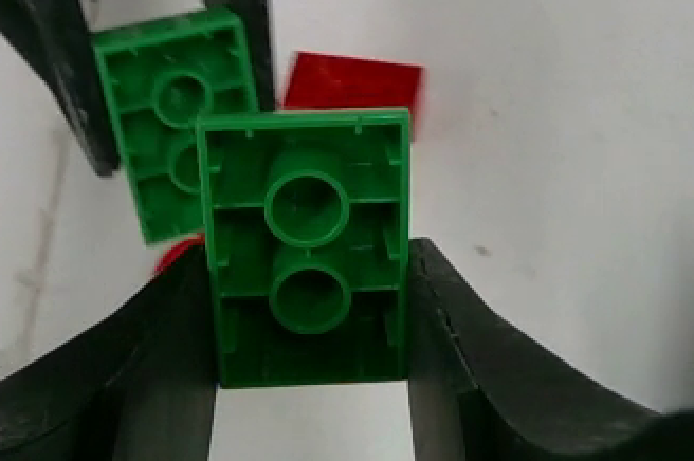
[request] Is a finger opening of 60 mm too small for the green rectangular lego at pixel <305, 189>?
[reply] no
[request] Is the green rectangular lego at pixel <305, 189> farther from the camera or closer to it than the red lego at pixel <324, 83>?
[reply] closer
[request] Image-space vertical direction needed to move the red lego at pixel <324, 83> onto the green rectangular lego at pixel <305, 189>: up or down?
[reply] down
